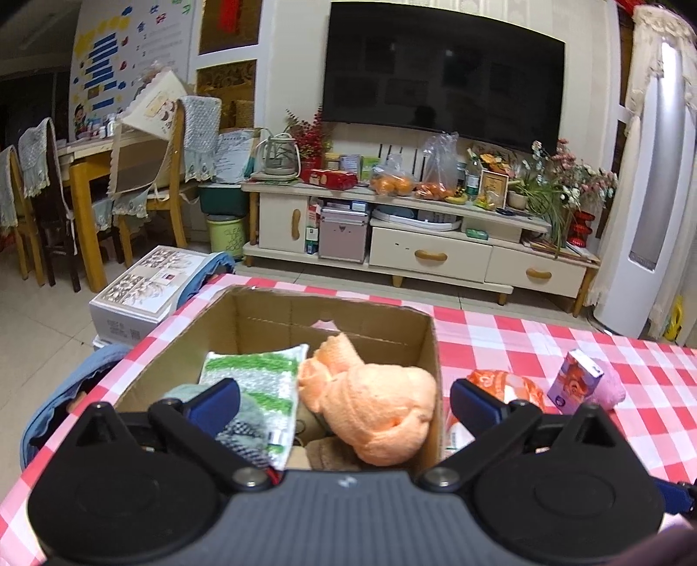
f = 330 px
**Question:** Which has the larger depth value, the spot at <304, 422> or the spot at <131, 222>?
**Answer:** spot at <131, 222>

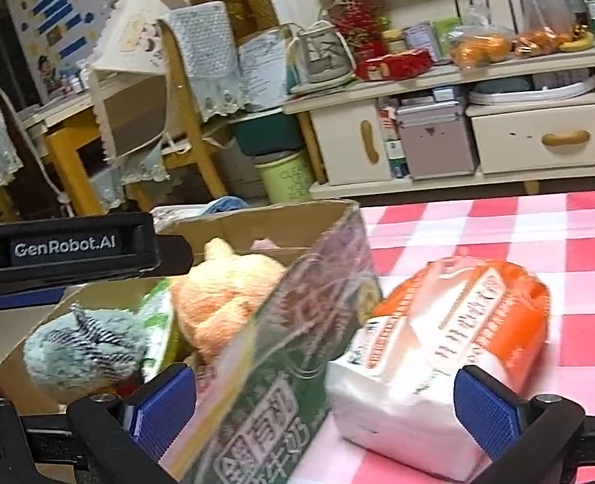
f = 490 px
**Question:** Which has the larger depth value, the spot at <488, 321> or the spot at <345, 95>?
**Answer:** spot at <345, 95>

